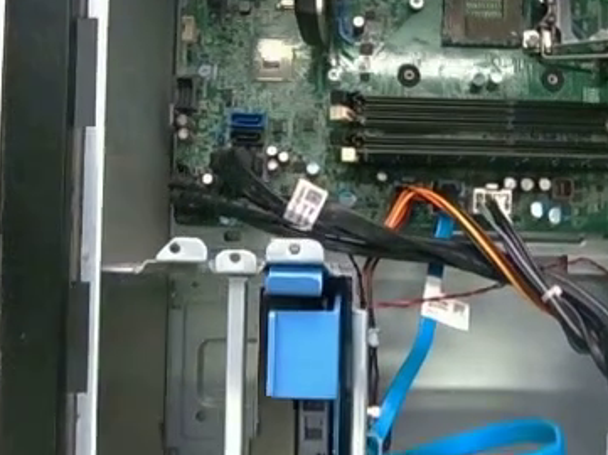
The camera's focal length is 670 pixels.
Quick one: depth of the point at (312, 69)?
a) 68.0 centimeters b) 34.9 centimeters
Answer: b) 34.9 centimeters
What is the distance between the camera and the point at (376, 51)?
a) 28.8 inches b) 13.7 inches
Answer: b) 13.7 inches
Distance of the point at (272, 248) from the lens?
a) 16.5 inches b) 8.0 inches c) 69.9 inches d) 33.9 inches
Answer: b) 8.0 inches
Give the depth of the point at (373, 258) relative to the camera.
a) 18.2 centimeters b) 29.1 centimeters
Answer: b) 29.1 centimeters
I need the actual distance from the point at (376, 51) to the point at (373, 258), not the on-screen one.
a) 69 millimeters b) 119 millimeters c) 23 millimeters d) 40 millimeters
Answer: b) 119 millimeters
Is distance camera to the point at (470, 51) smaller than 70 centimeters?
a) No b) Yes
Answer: b) Yes
